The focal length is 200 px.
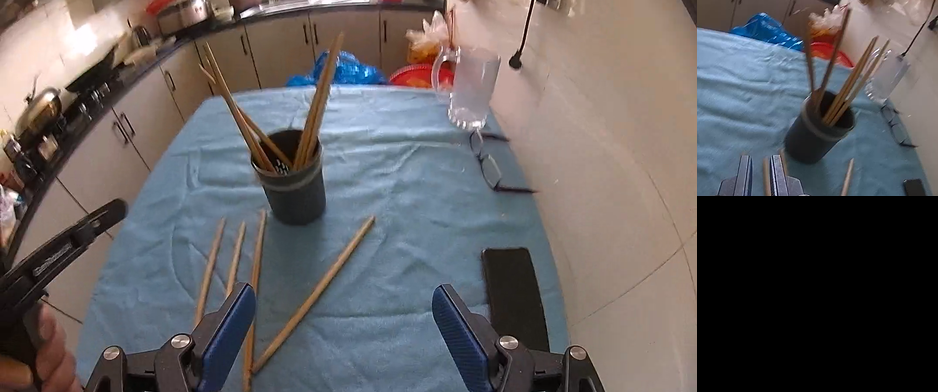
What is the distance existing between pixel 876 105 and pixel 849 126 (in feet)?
1.071

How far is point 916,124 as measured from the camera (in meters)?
0.694

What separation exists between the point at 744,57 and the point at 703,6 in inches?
42.25

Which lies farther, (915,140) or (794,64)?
(915,140)

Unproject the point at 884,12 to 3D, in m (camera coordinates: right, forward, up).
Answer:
(0.365, 0.940, 0.425)

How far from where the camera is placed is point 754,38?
0.892 meters

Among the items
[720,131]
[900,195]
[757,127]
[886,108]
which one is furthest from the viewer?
[886,108]

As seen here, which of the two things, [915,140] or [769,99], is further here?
[915,140]

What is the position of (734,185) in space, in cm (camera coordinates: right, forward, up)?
(-3.7, 8.3, -4.1)

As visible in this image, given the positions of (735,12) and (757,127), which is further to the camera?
(735,12)

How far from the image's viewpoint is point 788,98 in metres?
0.430

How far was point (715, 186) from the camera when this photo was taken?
224mm

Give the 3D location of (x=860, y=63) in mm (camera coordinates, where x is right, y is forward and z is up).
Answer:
(70, 321, 55)

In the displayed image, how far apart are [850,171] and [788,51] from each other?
390 mm

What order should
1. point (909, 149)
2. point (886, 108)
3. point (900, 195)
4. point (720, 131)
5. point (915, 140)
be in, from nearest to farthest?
point (720, 131)
point (900, 195)
point (909, 149)
point (886, 108)
point (915, 140)

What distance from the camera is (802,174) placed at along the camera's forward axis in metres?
0.309

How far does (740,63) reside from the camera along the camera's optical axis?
0.450 meters

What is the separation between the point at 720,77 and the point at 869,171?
35.9cm

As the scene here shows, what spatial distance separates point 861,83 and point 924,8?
608mm

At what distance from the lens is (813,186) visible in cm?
30.3

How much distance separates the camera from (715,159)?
0.254m

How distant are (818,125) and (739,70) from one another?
25.4cm

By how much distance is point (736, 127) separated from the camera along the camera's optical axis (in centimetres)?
31.4
